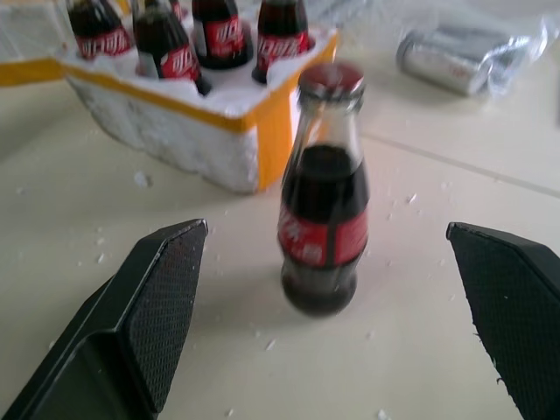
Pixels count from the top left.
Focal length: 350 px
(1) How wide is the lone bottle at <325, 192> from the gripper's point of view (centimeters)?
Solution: 4 cm.
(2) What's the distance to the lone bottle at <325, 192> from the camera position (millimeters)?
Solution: 167 mm.
